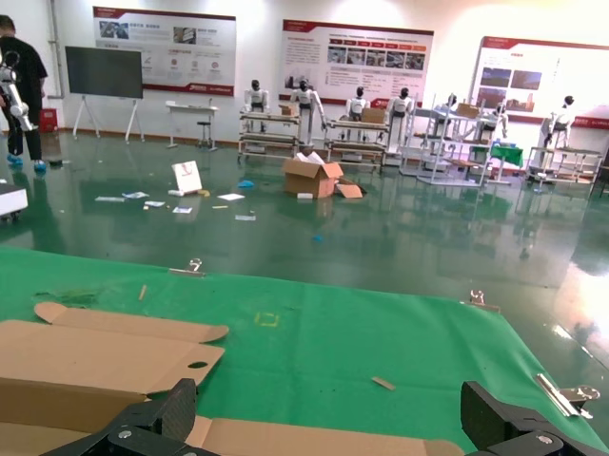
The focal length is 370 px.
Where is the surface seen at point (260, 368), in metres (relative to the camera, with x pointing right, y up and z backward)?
(-0.064, -0.191, -0.516)

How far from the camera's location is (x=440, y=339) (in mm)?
619

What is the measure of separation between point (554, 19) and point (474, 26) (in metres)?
0.952

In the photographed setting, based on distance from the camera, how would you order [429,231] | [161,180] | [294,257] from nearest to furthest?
[294,257]
[429,231]
[161,180]

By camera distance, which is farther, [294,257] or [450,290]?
[294,257]

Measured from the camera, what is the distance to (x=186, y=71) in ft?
19.292

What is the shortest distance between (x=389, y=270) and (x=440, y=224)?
128.7cm

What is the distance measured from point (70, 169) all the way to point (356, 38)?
4.157 meters

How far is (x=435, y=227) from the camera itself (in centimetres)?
357.9

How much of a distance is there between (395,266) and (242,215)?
157.4 cm

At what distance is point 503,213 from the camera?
4.036m

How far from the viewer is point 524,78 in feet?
15.908

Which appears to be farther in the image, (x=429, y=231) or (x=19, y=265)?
(x=429, y=231)

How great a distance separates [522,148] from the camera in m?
5.231

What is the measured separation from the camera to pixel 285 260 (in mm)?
2712

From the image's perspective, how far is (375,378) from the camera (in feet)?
1.696

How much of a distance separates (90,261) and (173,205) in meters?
3.029

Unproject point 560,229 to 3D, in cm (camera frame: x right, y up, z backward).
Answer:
(259.8, 1.1, -376.9)

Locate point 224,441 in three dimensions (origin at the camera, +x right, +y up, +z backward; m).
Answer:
(-0.088, -0.226, -0.396)

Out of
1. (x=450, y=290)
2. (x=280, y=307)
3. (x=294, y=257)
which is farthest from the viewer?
(x=294, y=257)

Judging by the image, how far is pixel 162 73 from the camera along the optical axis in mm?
5899

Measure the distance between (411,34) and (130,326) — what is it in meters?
5.644

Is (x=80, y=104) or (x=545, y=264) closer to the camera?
(x=545, y=264)
